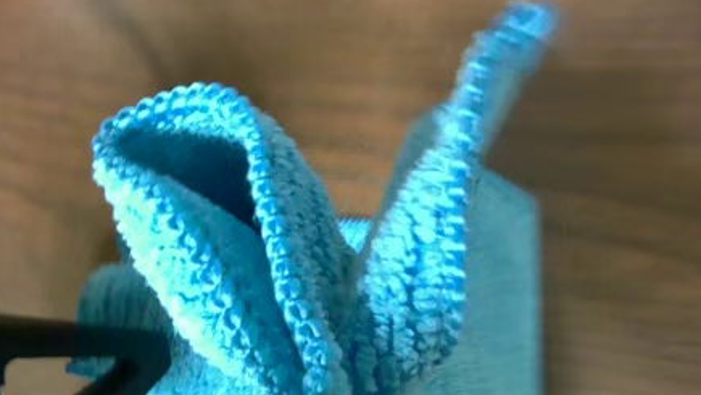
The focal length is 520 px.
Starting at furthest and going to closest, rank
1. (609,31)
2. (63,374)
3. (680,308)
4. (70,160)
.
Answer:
(70,160), (63,374), (609,31), (680,308)

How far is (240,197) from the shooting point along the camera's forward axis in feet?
0.366

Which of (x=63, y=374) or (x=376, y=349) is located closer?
(x=376, y=349)

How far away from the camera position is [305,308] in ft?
0.265

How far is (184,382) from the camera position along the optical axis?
196mm

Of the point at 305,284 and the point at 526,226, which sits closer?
the point at 305,284

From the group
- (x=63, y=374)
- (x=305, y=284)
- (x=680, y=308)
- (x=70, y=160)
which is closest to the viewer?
(x=305, y=284)

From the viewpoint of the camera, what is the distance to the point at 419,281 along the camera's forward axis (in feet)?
0.301

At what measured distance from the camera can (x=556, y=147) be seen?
19.1cm

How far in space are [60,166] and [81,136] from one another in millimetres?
18

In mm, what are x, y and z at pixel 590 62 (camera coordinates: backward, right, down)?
(-195, 87, -49)

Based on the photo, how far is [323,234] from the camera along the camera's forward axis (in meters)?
0.101

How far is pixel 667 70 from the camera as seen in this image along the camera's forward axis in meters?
0.188

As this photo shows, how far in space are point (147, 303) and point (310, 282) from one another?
0.144 meters

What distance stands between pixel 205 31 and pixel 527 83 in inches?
5.67

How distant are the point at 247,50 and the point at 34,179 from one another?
0.406ft

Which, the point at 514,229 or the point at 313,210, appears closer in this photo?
the point at 313,210

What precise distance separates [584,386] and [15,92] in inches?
11.49

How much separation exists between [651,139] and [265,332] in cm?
16.0

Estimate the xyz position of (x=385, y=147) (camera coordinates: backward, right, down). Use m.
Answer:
(-0.207, 0.014, -0.019)

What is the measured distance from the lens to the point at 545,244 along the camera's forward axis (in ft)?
0.608

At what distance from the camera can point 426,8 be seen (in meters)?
0.216

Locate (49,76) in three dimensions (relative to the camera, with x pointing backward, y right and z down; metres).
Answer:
(-0.260, -0.154, -0.062)
